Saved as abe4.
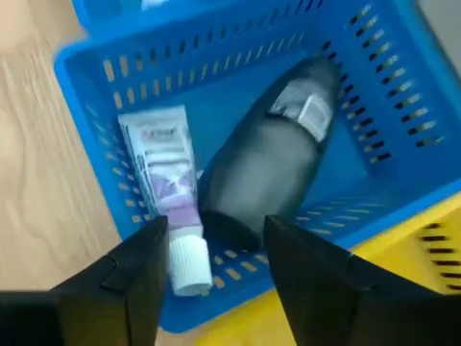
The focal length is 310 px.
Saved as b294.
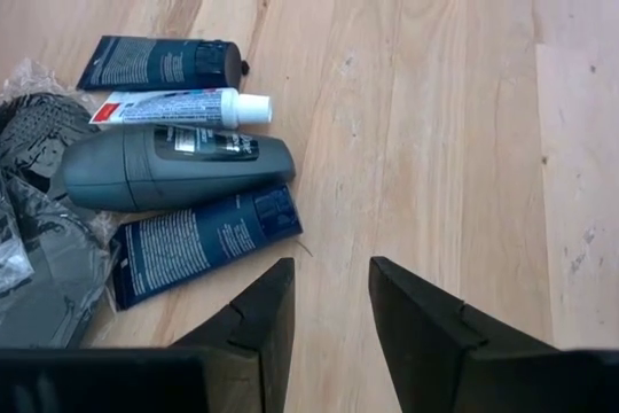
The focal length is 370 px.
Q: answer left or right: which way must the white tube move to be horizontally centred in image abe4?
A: Right
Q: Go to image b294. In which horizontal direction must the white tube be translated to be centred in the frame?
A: Right
